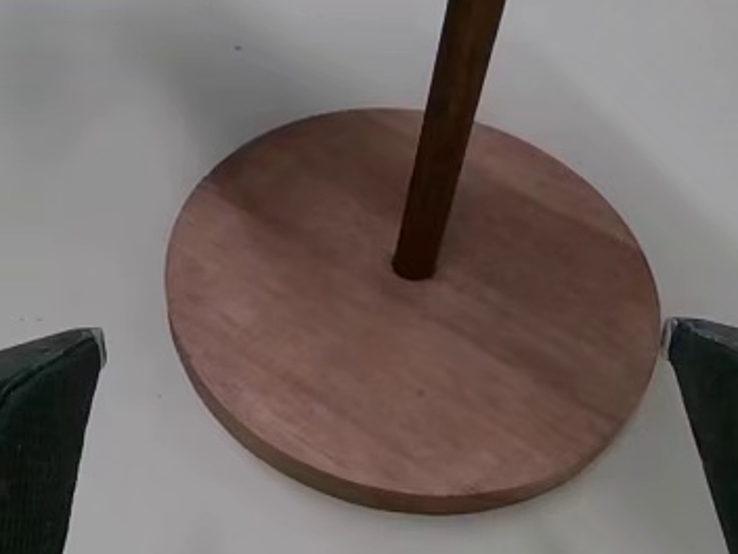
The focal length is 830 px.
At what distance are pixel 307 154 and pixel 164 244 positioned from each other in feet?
0.176

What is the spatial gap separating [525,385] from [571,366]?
1.5 cm

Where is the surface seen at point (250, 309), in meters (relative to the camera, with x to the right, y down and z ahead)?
(-0.031, 0.009, 0.217)

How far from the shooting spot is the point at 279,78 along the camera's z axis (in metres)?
0.298

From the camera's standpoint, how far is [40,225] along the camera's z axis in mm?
238

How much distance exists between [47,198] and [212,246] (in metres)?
0.058

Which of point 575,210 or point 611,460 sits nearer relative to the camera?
point 611,460

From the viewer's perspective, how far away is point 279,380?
0.204m

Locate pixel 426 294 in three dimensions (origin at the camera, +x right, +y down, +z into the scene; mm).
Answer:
(15, 5, 227)

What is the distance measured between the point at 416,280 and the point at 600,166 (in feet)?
0.303

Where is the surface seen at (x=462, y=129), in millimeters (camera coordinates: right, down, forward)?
(21, -34, 193)

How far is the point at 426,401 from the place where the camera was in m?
0.206

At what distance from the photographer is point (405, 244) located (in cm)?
22.3

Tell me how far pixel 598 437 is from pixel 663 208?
0.100 metres

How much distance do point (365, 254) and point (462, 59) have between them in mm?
72

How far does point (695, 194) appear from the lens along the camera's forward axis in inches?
11.05

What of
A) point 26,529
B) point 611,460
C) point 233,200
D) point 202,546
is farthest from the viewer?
point 233,200

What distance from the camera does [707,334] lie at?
0.093m

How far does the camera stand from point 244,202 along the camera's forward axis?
0.242 m

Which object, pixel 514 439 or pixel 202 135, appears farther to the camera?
pixel 202 135

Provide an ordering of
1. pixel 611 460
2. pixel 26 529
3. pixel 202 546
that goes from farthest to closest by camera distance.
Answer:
pixel 611 460
pixel 202 546
pixel 26 529

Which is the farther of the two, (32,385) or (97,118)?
(97,118)

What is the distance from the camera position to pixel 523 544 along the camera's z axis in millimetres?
192
